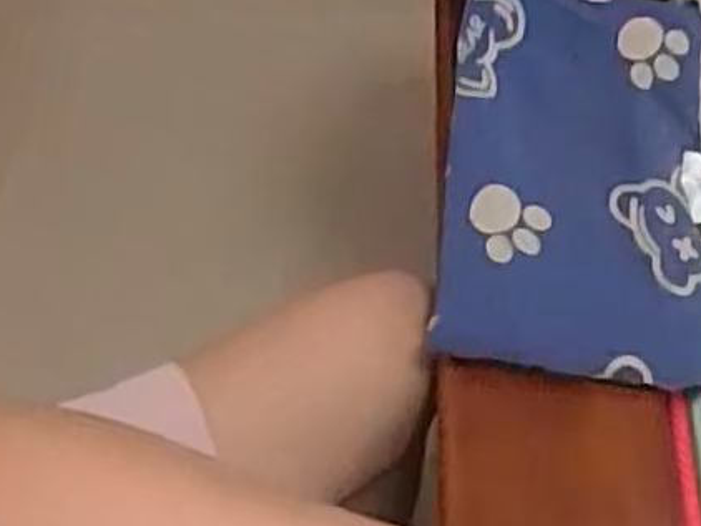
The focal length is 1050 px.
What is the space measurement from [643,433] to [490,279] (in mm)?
111

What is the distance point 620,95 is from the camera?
24.35 inches

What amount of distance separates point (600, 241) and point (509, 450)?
0.12m

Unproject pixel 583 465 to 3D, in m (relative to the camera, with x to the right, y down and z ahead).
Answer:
(0.121, 0.104, 0.538)

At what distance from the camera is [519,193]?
0.57 m

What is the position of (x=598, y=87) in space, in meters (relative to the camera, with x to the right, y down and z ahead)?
(0.151, -0.107, 0.618)

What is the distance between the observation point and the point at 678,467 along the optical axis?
0.53 meters

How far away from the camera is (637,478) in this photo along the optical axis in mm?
529

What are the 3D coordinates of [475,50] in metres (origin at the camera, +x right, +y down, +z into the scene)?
(0.078, -0.133, 0.638)

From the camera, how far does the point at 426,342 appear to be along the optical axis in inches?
22.74

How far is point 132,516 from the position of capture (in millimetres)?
396

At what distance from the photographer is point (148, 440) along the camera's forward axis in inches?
16.32

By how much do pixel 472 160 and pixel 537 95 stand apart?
67 millimetres

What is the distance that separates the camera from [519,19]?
61.9 cm

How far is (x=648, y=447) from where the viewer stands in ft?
1.73

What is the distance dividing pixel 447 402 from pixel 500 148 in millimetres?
144
